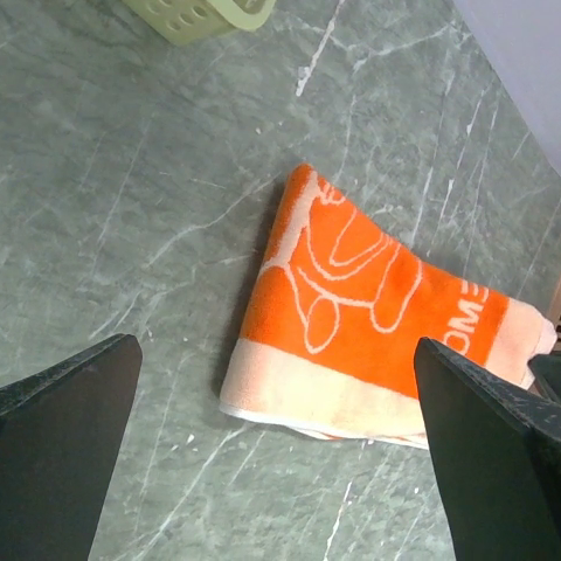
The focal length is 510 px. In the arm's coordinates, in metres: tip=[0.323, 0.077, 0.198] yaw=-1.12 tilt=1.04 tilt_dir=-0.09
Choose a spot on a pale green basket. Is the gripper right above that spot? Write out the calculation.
Pale green basket: pixel (181, 22)
Where the gripper would land: (70, 299)
Error right in the image ≈ 0.054 m
Error up in the image ≈ 0.162 m
Image right, in the arm's axes = (cos(yaw), sin(yaw)) = (cos(-1.12), sin(-1.12)) = (0.436, -0.900)
Image up, in the arm's axes = (-sin(yaw), cos(yaw)) = (0.900, 0.436)
Move = error right × image right + error up × image up = 0.054 × (0.436, -0.900) + 0.162 × (0.900, 0.436) = (0.169, 0.022) m
New position = tip + move = (0.323, 0.077) + (0.169, 0.022) = (0.492, 0.099) m
Length of the move = √(0.169² + 0.022²) = 0.170 m
Lined up (within 0.02 m)? 0.170 ≥ 0.02, so no
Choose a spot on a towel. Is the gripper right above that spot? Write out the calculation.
Towel: pixel (350, 298)
Where the gripper would land: (70, 299)
Error right in the image ≈ 0.210 m
Error up in the image ≈ -0.008 m
Image right, in the arm's axes = (cos(yaw), sin(yaw)) = (cos(-1.12), sin(-1.12)) = (0.436, -0.900)
Image up, in the arm's axes = (-sin(yaw), cos(yaw)) = (0.900, 0.436)
Move = error right × image right + error up × image up = 0.210 × (0.436, -0.900) + (-0.008) × (0.900, 0.436) = (0.084, -0.192) m
New position = tip + move = (0.323, 0.077) + (0.084, -0.192) = (0.407, -0.115) m
Length of the move = √(0.084² + (-0.192)²) = 0.210 m
Lined up (within 0.02 m)? 0.210 ≥ 0.02, so no
